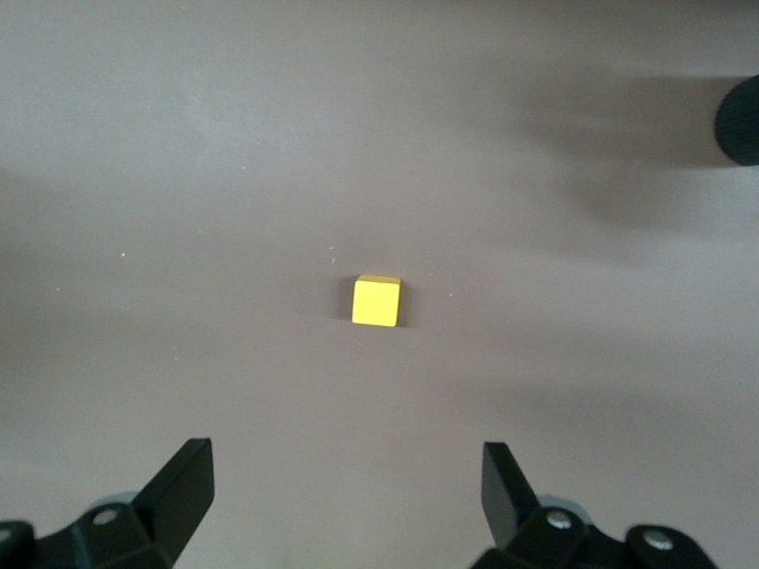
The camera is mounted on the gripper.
How much up or down, in gripper terms, separates the jaws' aim from the yellow block seen at (375, 293)? Reply in plain English.
Approximately 0.010 m up.
Is the yellow block seen at (375, 293) left or right of the gripper, and by how much? Reply in plain English.
0.006 m right, approximately.
What advance is still needed to bring the fingertips level with the yellow block seen at (375, 293)? Reply in plain English.
0.360 m in the pointing direction.
